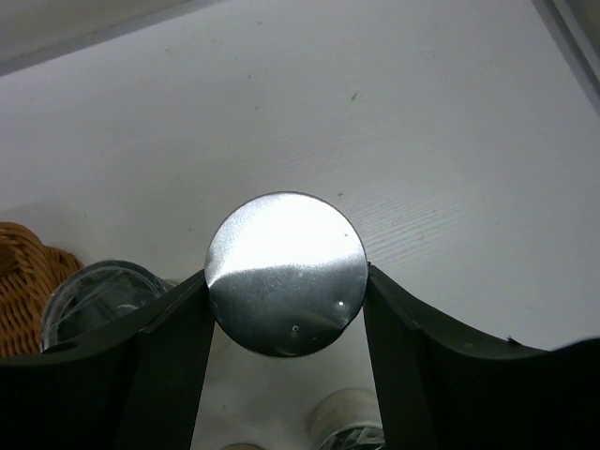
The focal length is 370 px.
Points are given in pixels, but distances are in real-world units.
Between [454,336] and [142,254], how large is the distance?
0.915 feet

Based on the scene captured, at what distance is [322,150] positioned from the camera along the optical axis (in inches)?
12.41

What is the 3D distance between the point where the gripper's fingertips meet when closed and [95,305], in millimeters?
90

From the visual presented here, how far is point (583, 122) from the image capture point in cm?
31.2

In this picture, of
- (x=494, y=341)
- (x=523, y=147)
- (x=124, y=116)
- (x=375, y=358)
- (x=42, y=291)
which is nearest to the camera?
(x=494, y=341)

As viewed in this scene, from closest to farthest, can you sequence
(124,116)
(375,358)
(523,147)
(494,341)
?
(494,341), (375,358), (523,147), (124,116)

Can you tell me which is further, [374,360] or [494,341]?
[374,360]

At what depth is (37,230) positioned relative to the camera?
1.022 ft

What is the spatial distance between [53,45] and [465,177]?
1.311 ft

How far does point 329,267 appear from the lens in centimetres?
12.5

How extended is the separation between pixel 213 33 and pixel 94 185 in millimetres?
177

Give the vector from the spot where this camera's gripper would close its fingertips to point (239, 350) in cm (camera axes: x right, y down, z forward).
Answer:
(-4.3, 7.5, 13.5)

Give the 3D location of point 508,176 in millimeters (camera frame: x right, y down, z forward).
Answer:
(172, -43, 304)

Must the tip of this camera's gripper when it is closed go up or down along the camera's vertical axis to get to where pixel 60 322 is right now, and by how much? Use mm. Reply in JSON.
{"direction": "down", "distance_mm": 22}

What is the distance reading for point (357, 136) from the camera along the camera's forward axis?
316 mm

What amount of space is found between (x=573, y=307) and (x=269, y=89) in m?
0.30

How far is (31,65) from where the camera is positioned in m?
0.35

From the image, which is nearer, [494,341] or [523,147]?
[494,341]

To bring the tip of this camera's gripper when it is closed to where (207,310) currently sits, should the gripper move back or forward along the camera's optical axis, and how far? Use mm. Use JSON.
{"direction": "back", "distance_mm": 20}

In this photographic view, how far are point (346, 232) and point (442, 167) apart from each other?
0.701ft

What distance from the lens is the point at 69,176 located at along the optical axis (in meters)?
0.32

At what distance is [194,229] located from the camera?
305 mm

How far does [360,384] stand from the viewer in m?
0.28

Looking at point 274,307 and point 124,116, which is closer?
point 274,307

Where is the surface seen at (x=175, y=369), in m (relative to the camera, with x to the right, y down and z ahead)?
(-0.034, 0.038, 0.098)

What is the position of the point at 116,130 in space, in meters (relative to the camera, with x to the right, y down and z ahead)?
(-0.165, -0.087, 0.327)

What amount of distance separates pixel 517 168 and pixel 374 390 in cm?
21.5
